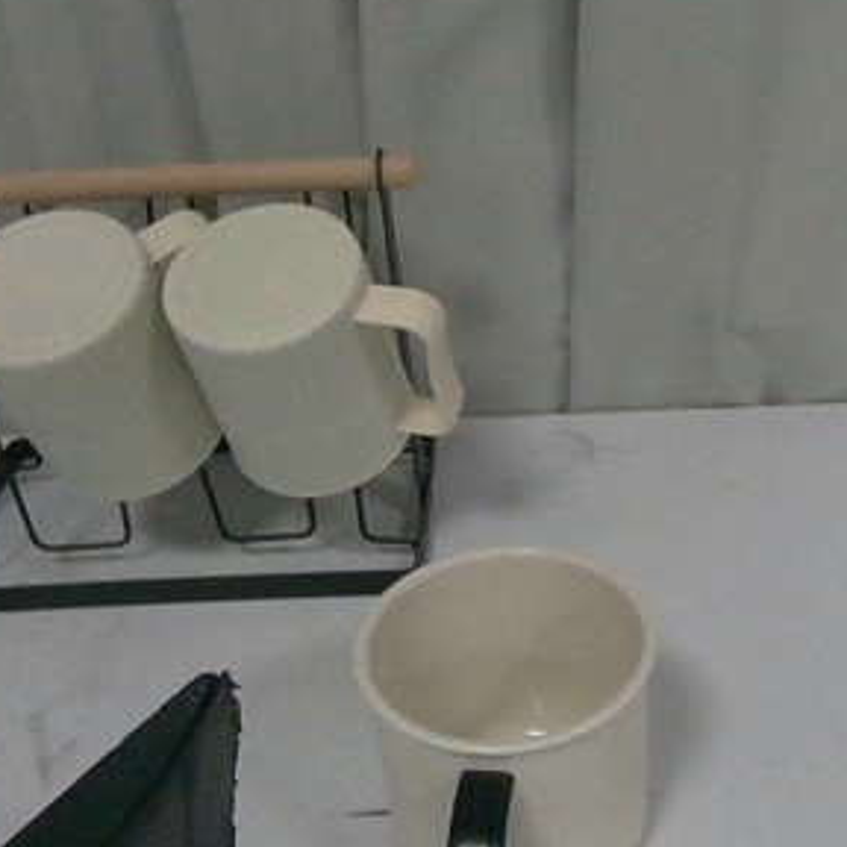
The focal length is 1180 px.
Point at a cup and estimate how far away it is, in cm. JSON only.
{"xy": [501, 660], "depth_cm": 43.1}
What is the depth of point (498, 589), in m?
0.411
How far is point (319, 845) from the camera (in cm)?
40.1
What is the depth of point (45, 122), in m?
0.518
